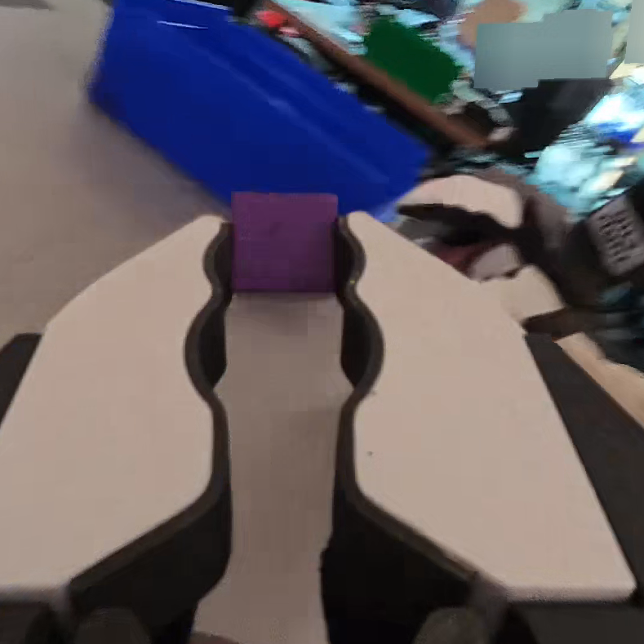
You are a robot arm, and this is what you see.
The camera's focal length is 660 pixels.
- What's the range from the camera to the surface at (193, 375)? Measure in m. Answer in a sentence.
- Looking through the camera, the surface at (193, 375) is about 0.088 m away.
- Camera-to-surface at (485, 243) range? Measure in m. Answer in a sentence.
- The estimated depth of the surface at (485, 243) from the camera is 0.388 m.
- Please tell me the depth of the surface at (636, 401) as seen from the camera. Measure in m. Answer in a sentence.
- The distance between the lens and the surface at (636, 401) is 0.535 m.
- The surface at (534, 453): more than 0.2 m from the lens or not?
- Nope.
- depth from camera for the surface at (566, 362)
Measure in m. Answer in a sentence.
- From where the picture was taken, the surface at (566, 362) is about 0.092 m away.
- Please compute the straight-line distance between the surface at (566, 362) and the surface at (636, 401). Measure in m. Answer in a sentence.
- Taking depth into account, the surface at (566, 362) and the surface at (636, 401) are 0.494 m apart.
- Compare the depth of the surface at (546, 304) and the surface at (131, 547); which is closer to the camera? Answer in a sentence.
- Between the surface at (131, 547) and the surface at (546, 304), the nearer to the camera turns out to be the surface at (131, 547).
